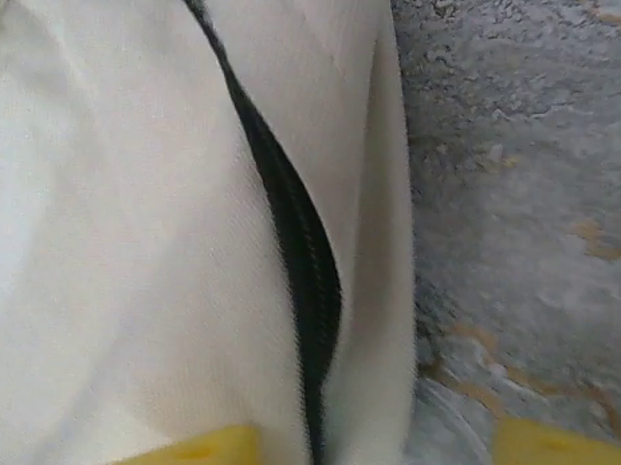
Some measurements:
pixel of the black zipper ... <295, 249>
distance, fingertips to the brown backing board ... Not visible.
